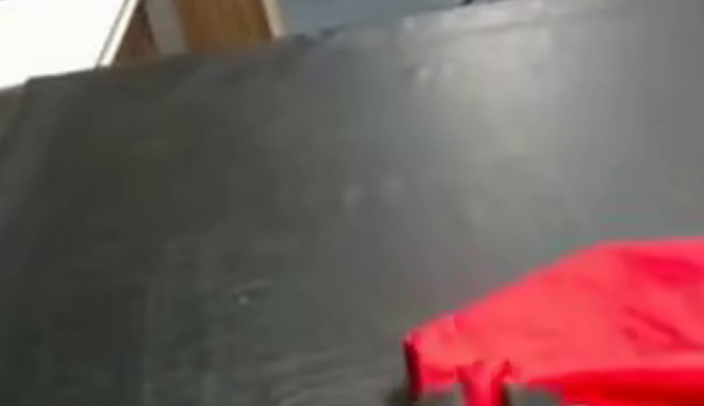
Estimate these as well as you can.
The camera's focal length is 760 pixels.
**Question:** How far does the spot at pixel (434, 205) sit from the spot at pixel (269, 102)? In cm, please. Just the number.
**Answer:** 17.4

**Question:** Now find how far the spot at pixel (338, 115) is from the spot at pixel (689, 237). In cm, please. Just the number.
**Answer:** 23.9

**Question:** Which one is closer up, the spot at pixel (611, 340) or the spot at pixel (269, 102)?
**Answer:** spot at pixel (611, 340)

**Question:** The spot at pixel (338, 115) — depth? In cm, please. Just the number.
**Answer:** 49.6

